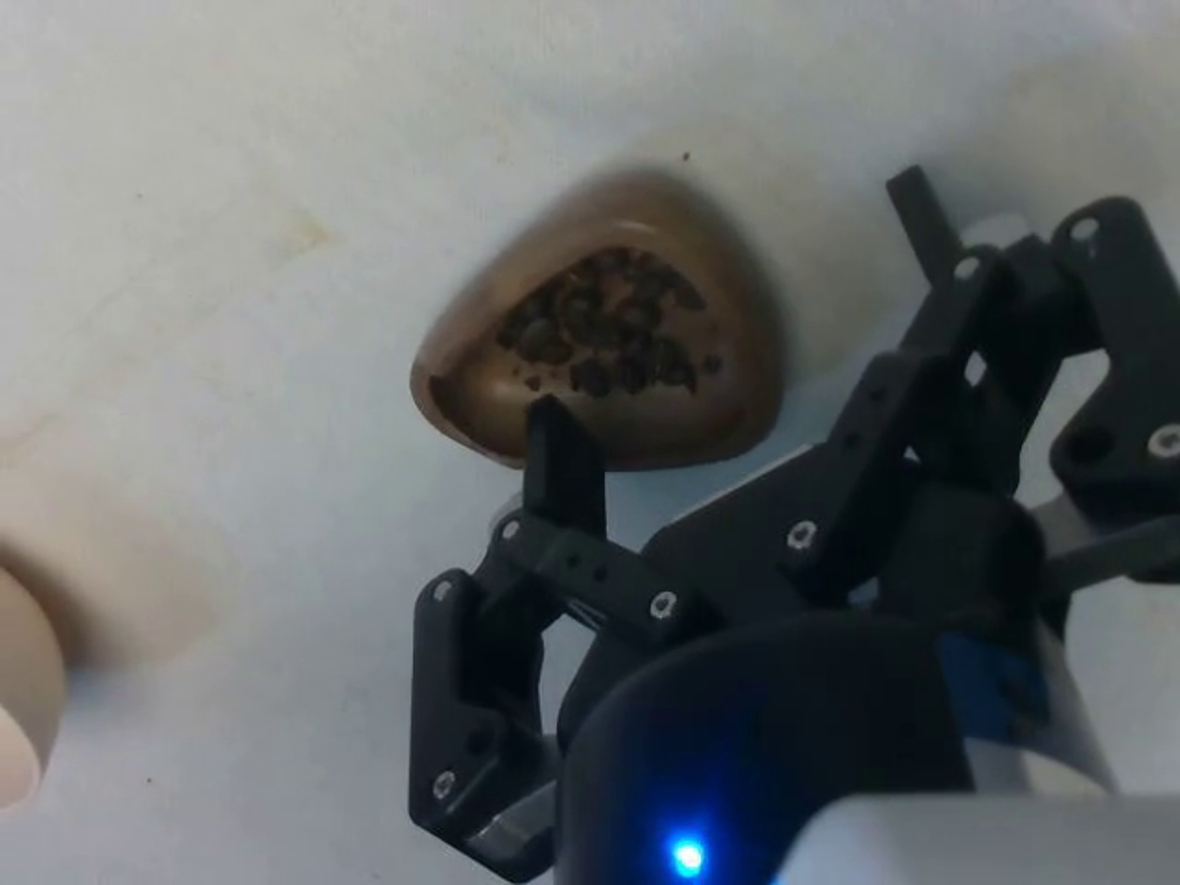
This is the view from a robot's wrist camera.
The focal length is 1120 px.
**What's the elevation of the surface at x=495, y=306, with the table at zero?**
It's 20 mm up.

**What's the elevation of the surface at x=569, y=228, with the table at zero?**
It's 17 mm up.

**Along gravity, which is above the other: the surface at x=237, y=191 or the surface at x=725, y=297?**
The surface at x=725, y=297 is higher.

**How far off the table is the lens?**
The camera is at 232 mm.

